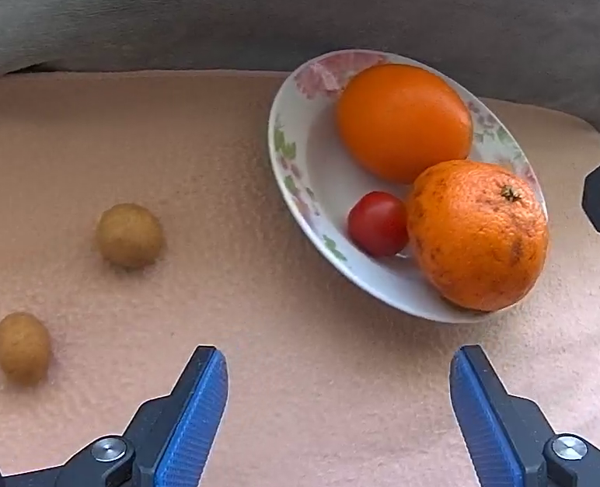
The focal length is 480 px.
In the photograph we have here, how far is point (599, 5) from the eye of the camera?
0.819 ft

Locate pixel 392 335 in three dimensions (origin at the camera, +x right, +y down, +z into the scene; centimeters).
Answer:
(4.5, 4.5, 22.9)

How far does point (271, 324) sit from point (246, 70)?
0.472ft

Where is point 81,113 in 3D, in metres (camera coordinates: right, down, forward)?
(-0.115, -0.067, 0.225)

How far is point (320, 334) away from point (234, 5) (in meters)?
0.158

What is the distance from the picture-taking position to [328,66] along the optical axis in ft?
0.869

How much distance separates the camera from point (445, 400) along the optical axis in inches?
8.56

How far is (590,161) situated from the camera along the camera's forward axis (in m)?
0.371

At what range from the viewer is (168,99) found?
0.805 feet

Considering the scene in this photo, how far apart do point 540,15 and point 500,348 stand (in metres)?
0.214

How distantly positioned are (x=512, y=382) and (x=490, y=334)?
3.0 cm

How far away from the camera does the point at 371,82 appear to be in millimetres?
235

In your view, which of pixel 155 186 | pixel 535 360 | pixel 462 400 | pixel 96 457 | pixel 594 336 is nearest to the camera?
pixel 96 457

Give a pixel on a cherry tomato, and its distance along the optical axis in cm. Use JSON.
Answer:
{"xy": [378, 221], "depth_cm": 22.7}

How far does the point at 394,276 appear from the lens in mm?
225

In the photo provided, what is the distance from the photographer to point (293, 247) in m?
0.234

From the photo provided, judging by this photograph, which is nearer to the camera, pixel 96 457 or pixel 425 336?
pixel 96 457

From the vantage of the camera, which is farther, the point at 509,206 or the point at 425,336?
the point at 425,336
